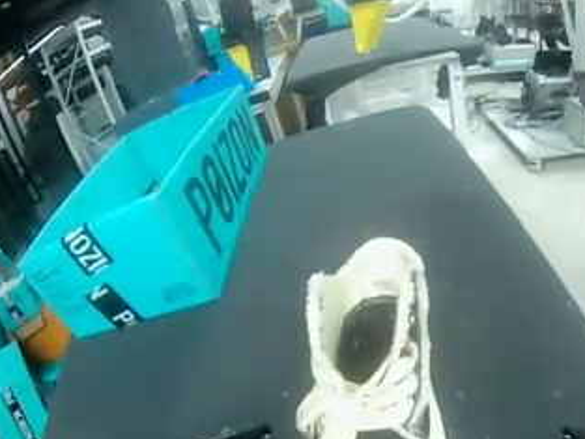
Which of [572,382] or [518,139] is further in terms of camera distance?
[518,139]

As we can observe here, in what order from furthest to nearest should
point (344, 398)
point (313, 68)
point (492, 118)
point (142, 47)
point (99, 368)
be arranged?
1. point (492, 118)
2. point (142, 47)
3. point (313, 68)
4. point (99, 368)
5. point (344, 398)

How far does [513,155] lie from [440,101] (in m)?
0.66

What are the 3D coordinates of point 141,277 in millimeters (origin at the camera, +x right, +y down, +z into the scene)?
(-186, 60, 452)

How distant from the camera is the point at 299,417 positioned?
0.739 feet

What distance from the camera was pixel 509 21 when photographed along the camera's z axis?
9.113ft

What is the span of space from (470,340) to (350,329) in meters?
0.12

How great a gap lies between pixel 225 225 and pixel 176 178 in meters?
0.12

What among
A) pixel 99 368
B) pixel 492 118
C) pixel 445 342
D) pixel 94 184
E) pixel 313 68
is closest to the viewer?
pixel 445 342

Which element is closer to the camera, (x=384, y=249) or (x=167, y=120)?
(x=384, y=249)

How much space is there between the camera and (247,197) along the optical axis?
634mm

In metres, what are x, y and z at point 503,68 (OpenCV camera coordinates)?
(1.456, -1.208, 2.504)

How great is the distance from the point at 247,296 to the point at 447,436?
27.8cm

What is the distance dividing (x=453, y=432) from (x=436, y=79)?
1.40 m

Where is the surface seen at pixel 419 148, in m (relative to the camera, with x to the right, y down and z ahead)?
(0.201, -0.121, 0.620)

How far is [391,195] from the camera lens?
52.7 centimetres

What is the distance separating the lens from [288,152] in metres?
0.76

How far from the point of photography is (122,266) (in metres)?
0.44

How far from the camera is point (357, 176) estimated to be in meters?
0.60

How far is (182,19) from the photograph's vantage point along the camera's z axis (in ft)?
5.64

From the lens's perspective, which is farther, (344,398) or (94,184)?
(94,184)

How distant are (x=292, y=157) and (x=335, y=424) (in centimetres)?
57.1

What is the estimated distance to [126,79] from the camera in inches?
69.53
